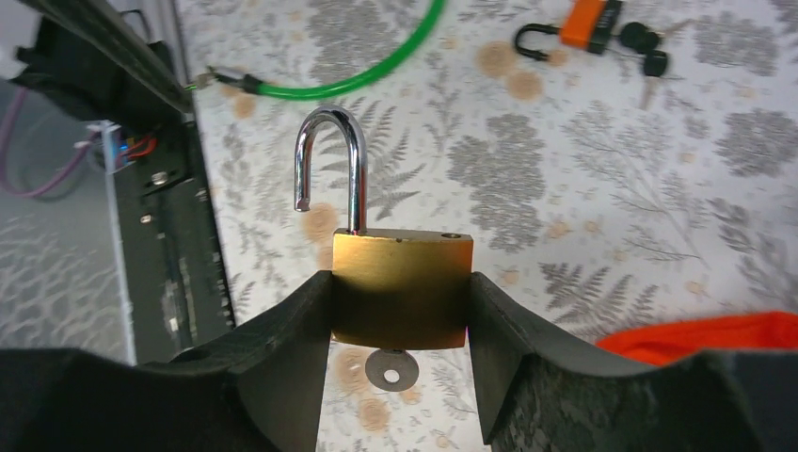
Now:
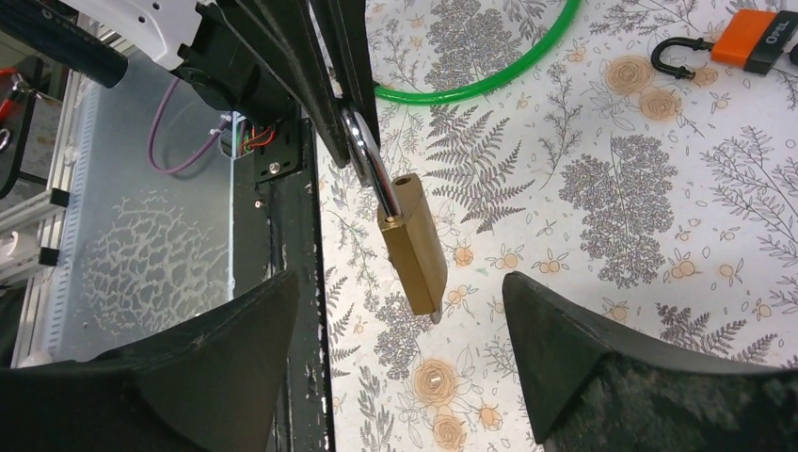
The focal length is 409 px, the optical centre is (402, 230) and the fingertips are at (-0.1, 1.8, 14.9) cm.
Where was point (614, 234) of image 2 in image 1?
[499, 205]
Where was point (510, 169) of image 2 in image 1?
[401, 155]
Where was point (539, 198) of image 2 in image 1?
[430, 180]
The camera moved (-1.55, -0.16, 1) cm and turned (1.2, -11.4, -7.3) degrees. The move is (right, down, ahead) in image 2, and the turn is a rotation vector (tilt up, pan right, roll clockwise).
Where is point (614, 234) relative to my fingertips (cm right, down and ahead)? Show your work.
Same point in image 1: (499, 205)
Lens distortion: small, but the shift is too small to rely on once the turn is undone
Depth ≈ 33.4 cm
Right of the camera ≈ 17.5 cm
Down from the camera ≈ 0.3 cm
From the fingertips = (right, down, depth) - fingertips = (17.5, 0.3, 33.4) - (-0.1, 1.8, 14.9) = (17.6, -1.5, 18.5) cm
Would the fingertips close on that exact spot? no
